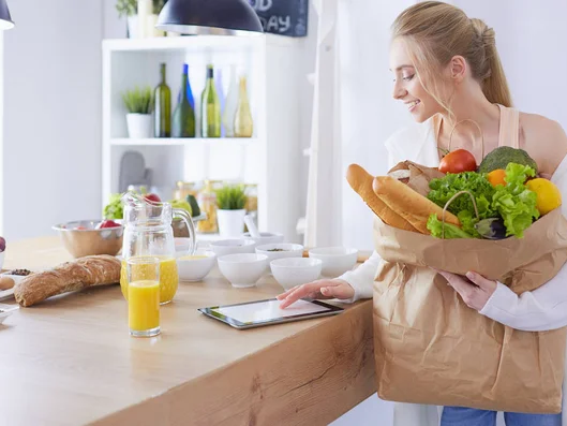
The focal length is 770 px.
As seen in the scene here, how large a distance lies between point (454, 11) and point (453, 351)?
0.79 metres

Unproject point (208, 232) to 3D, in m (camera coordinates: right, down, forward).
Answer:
(-0.35, 0.09, 3.56)

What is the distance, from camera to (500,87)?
1.87 m

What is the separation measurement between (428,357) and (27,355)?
0.74m

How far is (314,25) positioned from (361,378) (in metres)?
2.27

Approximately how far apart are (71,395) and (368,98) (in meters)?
2.30

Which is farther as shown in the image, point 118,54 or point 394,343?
point 118,54

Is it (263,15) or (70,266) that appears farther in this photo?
(263,15)

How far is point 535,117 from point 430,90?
24cm

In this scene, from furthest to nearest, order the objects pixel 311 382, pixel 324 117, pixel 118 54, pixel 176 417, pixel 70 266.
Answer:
pixel 118 54 > pixel 324 117 > pixel 70 266 > pixel 311 382 > pixel 176 417

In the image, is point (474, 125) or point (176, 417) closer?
point (176, 417)

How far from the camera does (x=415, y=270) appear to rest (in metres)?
1.50

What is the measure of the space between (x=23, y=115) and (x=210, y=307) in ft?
8.06

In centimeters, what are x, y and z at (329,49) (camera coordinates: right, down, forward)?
(19, -66, 313)

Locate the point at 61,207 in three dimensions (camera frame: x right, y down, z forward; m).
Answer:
(-1.15, -0.03, 3.95)

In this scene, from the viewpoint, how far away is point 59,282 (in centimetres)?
163

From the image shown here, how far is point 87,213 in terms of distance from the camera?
4.14m

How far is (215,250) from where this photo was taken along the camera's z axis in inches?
77.3

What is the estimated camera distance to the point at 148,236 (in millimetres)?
1543

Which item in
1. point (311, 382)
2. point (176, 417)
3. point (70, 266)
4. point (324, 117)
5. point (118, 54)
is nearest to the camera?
point (176, 417)

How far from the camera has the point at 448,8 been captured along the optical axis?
176 cm

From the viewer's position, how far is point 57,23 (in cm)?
382

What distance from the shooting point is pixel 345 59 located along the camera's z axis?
3.19m
